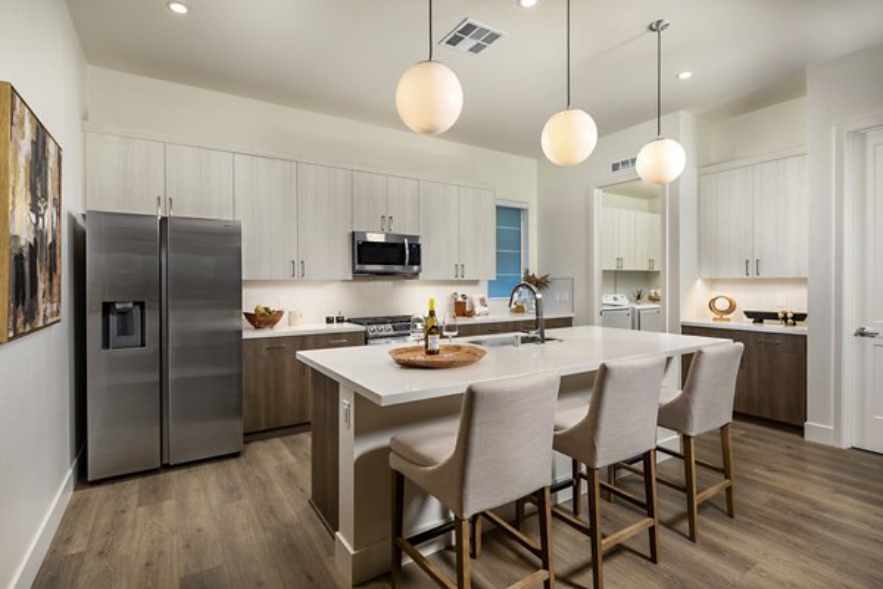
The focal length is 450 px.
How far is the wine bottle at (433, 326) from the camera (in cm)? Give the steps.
Edge pixels: (432, 297), (432, 354)
Physical size ≈ 27.5 cm
Size in the image = 354 - 297 = 57 px
Depth = focal length × physical size / size in the image = 450 × 27.5 / 57 = 217.1 cm
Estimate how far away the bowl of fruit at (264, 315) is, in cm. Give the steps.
Edge pixels: (243, 313), (284, 313)
Physical size ≈ 35.2 cm
Size in the image = 284 - 243 = 41 px
Depth = focal length × physical size / size in the image = 450 × 35.2 / 41 = 386.3 cm
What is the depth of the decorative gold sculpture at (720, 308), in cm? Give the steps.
Edge pixels: (708, 307), (736, 307)
Physical size ≈ 28.8 cm
Size in the image = 736 - 708 = 28 px
Depth = focal length × physical size / size in the image = 450 × 28.8 / 28 = 462.9 cm
